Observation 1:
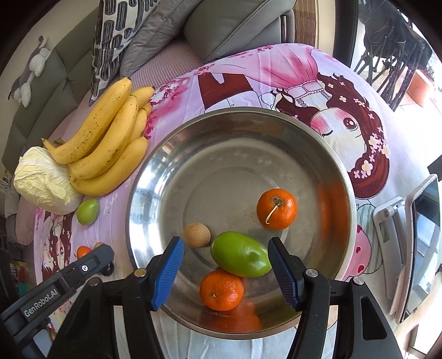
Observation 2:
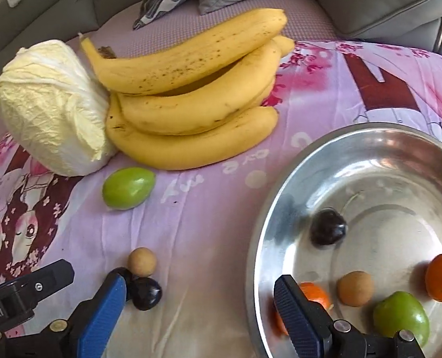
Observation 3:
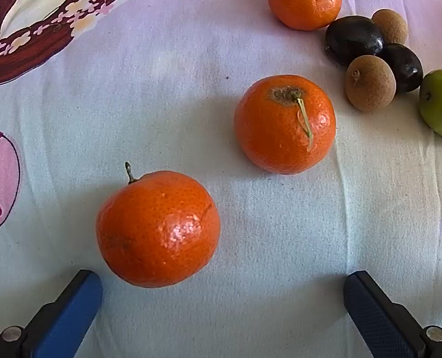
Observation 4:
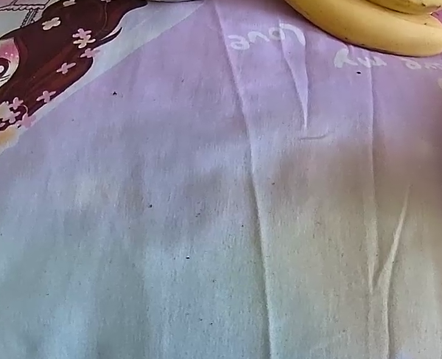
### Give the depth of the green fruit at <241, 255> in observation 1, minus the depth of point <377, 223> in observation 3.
1.0 inches

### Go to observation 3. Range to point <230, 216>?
Approx. 4.2 inches

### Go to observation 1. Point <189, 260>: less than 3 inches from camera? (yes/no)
No

